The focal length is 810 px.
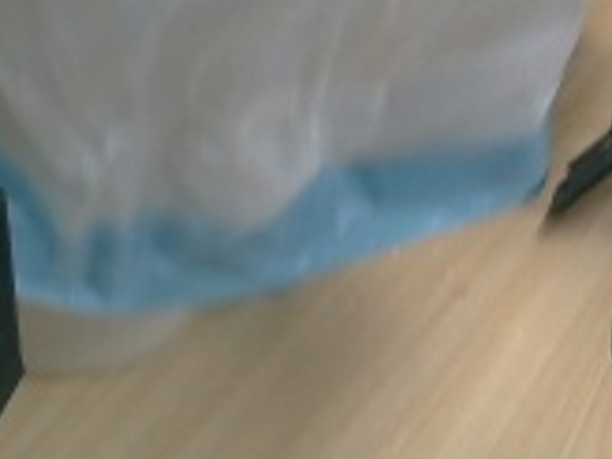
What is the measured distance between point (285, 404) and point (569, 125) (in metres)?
0.216

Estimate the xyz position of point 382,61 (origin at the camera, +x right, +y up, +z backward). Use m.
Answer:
(0.014, 0.030, -0.147)

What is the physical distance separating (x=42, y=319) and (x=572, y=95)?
0.989 ft

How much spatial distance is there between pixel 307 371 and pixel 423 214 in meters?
0.141

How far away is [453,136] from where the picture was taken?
0.535 ft

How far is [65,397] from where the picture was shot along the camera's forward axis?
263mm

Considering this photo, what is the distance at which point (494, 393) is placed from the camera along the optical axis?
0.316m

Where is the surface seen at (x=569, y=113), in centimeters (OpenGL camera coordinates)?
(13.1, 5.9, -41.5)

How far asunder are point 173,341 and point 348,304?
7.1cm

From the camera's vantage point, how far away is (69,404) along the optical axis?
263 mm

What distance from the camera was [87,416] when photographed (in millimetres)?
263

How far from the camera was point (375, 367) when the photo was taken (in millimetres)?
306

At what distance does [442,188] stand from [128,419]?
149mm

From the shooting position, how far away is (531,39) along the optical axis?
153 millimetres

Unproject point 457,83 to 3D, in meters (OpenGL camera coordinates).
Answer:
(0.028, 0.028, -0.155)

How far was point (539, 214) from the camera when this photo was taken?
0.372 meters

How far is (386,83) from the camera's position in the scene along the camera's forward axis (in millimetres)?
151

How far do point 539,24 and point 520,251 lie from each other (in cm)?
21.5
